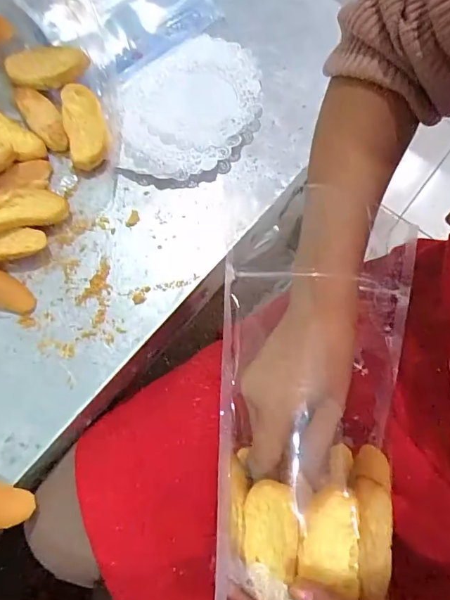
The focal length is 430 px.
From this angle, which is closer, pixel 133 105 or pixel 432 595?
pixel 432 595

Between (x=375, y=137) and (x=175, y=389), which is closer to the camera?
(x=375, y=137)

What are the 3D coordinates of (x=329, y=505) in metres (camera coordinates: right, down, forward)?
(0.066, 0.130, 0.280)

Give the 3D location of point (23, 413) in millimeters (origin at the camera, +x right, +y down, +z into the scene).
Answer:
(-171, 96, 373)

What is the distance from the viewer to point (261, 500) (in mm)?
286

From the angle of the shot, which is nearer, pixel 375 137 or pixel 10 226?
pixel 375 137

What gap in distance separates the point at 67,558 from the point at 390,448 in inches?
10.85

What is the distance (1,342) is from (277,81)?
1.326 ft

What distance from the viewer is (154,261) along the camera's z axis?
0.420 metres

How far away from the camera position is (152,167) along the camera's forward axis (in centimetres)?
44.6

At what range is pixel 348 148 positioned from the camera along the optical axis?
30.3 centimetres

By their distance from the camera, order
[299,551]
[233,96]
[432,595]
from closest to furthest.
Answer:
[299,551]
[432,595]
[233,96]

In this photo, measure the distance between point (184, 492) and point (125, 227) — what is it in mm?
250

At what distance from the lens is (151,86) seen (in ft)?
1.577

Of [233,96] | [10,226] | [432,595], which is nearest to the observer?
[432,595]

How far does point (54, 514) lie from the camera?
1.203 feet

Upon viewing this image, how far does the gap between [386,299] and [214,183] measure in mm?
211

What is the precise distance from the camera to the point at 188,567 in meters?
0.376

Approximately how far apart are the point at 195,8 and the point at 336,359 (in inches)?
18.90

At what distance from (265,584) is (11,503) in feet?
0.659

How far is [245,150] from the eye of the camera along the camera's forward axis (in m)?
0.467

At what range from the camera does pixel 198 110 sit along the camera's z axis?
0.460 metres

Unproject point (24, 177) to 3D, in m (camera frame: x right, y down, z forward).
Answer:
(-0.203, -0.124, 0.438)
